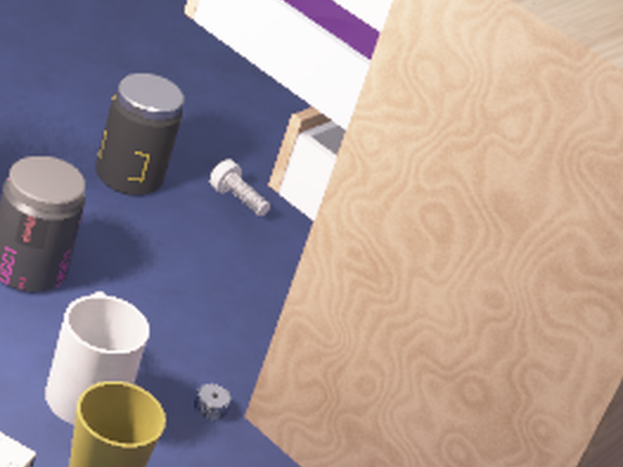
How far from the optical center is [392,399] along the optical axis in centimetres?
143.3

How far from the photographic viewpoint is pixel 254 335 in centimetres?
167.3

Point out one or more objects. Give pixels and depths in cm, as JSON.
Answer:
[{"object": "jar", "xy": [140, 133], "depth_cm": 174.8}, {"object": "bolt", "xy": [233, 183], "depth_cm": 183.9}]

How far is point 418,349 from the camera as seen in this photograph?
1.395 meters

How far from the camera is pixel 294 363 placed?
1501mm

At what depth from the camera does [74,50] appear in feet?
6.623

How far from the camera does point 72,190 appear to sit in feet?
5.168

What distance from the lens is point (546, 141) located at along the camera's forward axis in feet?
4.075
